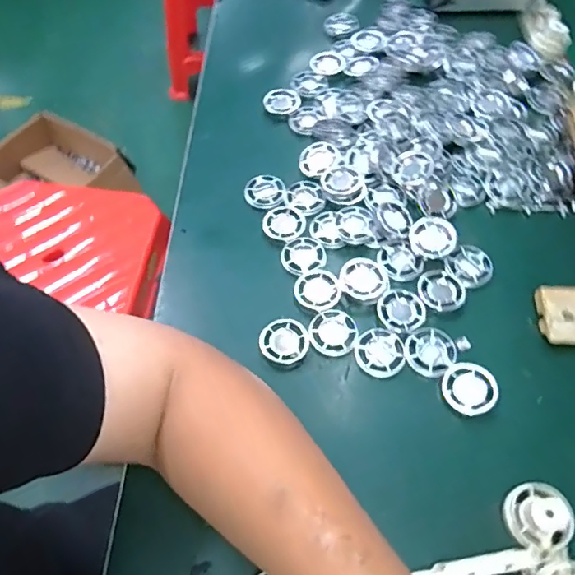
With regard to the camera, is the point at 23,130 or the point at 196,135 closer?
the point at 196,135

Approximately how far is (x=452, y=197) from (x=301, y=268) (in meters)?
0.166

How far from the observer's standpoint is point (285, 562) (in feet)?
0.813

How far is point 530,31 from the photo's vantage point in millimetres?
642

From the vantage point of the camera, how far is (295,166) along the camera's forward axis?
1.721ft

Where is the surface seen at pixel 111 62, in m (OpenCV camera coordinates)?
(-0.600, -0.769, 1.689)

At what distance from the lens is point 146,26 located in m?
1.709

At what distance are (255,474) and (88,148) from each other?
4.602ft

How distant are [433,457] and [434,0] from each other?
0.560 meters

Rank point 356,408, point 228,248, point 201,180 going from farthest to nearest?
point 201,180
point 228,248
point 356,408

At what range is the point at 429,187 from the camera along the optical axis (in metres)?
0.490

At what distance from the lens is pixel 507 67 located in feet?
1.897

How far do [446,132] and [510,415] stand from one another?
0.287 metres

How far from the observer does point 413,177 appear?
49.2cm

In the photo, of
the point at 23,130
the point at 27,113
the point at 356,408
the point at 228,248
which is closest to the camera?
the point at 356,408

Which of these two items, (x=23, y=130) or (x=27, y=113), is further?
(x=27, y=113)

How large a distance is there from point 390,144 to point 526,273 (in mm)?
178

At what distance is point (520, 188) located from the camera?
19.43 inches

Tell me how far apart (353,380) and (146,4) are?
1.793 metres

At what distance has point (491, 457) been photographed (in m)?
0.384

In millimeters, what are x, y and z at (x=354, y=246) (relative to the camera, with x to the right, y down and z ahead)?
(61, -38, 467)

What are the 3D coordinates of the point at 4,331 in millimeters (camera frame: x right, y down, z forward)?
(-144, 22, 254)
